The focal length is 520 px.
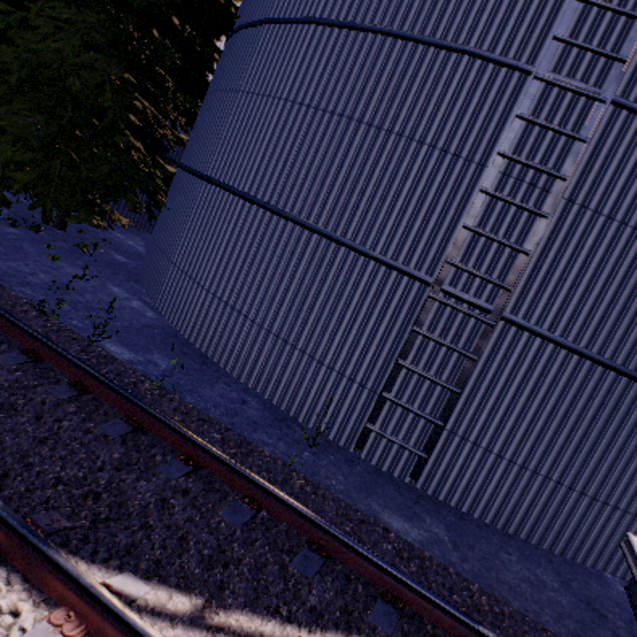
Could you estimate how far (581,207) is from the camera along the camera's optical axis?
6.69 meters

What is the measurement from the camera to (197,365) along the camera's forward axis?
854 centimetres

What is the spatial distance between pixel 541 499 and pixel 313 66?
7.58 metres

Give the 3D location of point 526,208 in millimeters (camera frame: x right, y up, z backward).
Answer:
(2688, 1408, -6519)

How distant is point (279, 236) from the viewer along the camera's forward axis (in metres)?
8.51

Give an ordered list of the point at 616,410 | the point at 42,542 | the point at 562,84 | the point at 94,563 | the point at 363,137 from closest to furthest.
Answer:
the point at 42,542 < the point at 94,563 < the point at 562,84 < the point at 616,410 < the point at 363,137

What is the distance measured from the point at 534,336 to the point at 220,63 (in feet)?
30.9

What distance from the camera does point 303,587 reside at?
4.21 meters

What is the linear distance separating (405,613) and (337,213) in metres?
5.50

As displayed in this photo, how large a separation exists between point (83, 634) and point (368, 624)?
7.05 feet

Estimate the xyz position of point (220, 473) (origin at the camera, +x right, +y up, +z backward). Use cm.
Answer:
(-97, -155, -520)

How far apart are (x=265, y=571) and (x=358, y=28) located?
7.67 metres

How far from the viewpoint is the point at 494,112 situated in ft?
22.9

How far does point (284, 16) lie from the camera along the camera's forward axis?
9.35 m

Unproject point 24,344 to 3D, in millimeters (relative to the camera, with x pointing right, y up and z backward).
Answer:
(-3388, -304, -6187)

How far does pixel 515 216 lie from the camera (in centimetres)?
689

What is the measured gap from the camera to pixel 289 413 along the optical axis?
8.15 meters

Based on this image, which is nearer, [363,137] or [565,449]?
[565,449]

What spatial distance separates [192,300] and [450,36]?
607 centimetres

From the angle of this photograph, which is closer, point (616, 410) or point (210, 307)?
point (616, 410)

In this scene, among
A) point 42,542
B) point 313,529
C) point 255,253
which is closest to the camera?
point 42,542

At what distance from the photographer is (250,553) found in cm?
434

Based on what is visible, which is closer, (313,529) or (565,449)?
(313,529)
